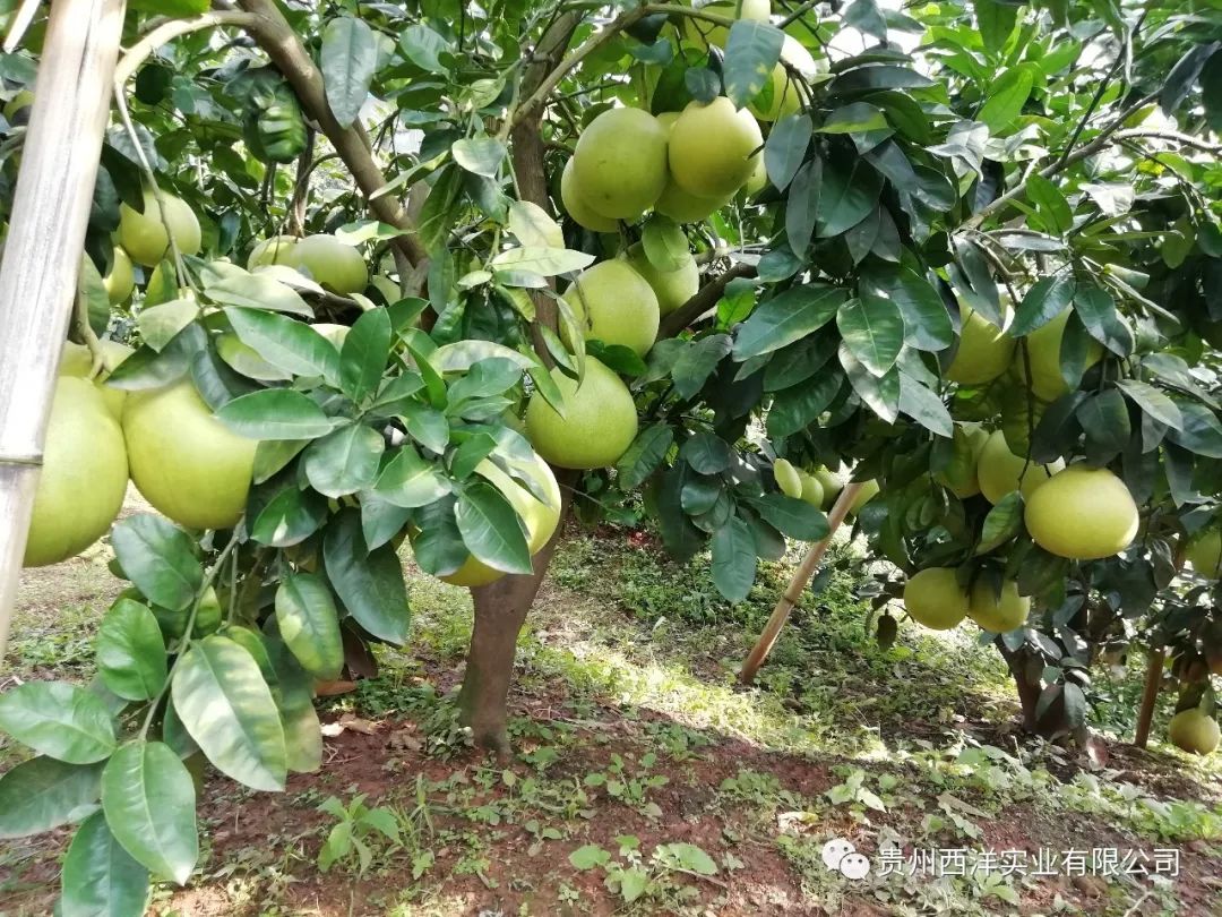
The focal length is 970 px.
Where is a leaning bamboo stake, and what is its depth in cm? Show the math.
Location: (797, 586)
Edges: (743, 683), (855, 485)
Span in pixels = √((855 − 743)² + (683 − 485)²) = 227 px
Real span ≈ 71.2 cm
Distance = focal length × real span ÷ span in pixels = 970 × 71.2 ÷ 227 = 304.2 cm
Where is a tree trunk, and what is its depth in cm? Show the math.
Location: (502, 641)
Edges: (473, 742), (559, 474)
Span in pixels = √((559 − 473)² + (742 − 474)²) = 281 px
Real span ≈ 57.5 cm
Distance = focal length × real span ÷ span in pixels = 970 × 57.5 ÷ 281 = 198.5 cm
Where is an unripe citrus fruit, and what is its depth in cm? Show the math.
Location: (76, 476)
Edges: (59, 562), (91, 385)
Span in pixels = √((91 − 59)² + (562 − 385)²) = 180 px
Real span ≈ 14.1 cm
Distance = focal length × real span ÷ span in pixels = 970 × 14.1 ÷ 180 = 76.0 cm
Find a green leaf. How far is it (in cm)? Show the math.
Location: (231, 712)
Edges: (195, 643), (273, 790)
Span in pixels = √((273 − 195)² + (790 − 643)²) = 166 px
Real span ≈ 13.2 cm
Distance = focal length × real span ÷ span in pixels = 970 × 13.2 ÷ 166 = 77.1 cm
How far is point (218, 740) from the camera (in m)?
0.758
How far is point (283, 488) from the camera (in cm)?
81.9
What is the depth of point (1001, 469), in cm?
148.6
